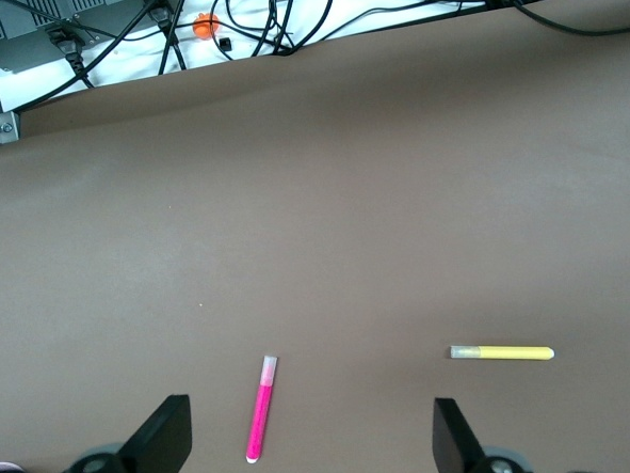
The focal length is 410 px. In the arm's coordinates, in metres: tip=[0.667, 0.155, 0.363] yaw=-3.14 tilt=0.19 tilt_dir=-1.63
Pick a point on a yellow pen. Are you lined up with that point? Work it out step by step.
Yellow pen: pixel (501, 352)
Spot straight below the gripper: (330, 324)
Offset right in the image ~ 0.222 m
Offset up in the image ~ -0.039 m
Image right, in the arm's axes = (cos(yaw), sin(yaw)) = (cos(-3.14), sin(-3.14)) = (-1.000, -0.002)
Image up, in the arm's axes = (-sin(yaw), cos(yaw)) = (0.002, -1.000)
Move = offset right * image right + offset up * image up = 0.222 * (-1.000, -0.002) + (-0.039) * (0.002, -1.000) = (-0.222, 0.039) m
Target = tip + move = (0.667, 0.155) + (-0.222, 0.039) = (0.445, 0.194) m
Length of the move = sqrt((-0.222)**2 + 0.039**2) = 0.225 m
Lined up (within 0.02 m)? 0.225 >= 0.02, so no
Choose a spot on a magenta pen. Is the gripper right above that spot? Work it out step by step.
Magenta pen: pixel (259, 423)
Spot straight below the gripper: (330, 324)
Offset right in the image ~ -0.091 m
Offset up in the image ~ -0.122 m
Image right, in the arm's axes = (cos(yaw), sin(yaw)) = (cos(-3.14), sin(-3.14)) = (-1.000, -0.002)
Image up, in the arm's axes = (-sin(yaw), cos(yaw)) = (0.002, -1.000)
Move = offset right * image right + offset up * image up = -0.091 * (-1.000, -0.002) + (-0.122) * (0.002, -1.000) = (0.091, 0.122) m
Target = tip + move = (0.667, 0.155) + (0.091, 0.122) = (0.758, 0.277) m
Length of the move = sqrt(0.091**2 + 0.122**2) = 0.152 m
Lined up (within 0.02 m)? 0.152 >= 0.02, so no
